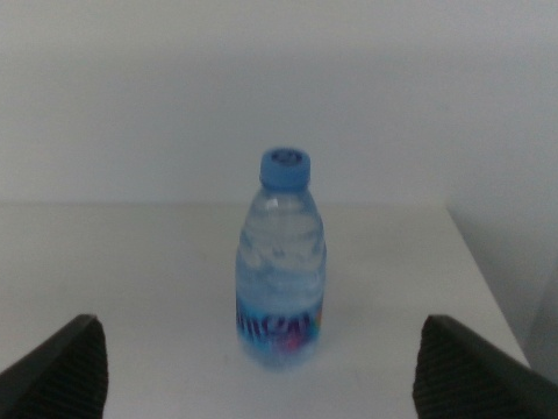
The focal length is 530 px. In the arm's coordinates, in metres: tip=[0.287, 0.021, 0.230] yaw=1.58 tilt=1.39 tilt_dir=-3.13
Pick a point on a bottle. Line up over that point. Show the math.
Bottle: at (280, 255)
Spot straight below the gripper: below the picture
Error right in the picture: about 0.020 m
Error up in the picture: about 0.209 m
Picture right, in the arm's axes = (cos(yaw), sin(yaw)) = (cos(1.58), sin(1.58)) = (-0.009, 1.000)
Picture up, in the arm's axes = (-sin(yaw), cos(yaw)) = (-1.000, -0.009)
Move = error right * picture right + error up * picture up = 0.020 * (-0.009, 1.000) + 0.209 * (-1.000, -0.009) = (-0.209, 0.018) m
Target = tip + move = (0.287, 0.021) + (-0.209, 0.018) = (0.078, 0.039) m
Distance to move = sqrt((-0.209)^2 + 0.018^2) = 0.210 m
Already lined up (within 0.02 m)? 0.210 >= 0.02, so no
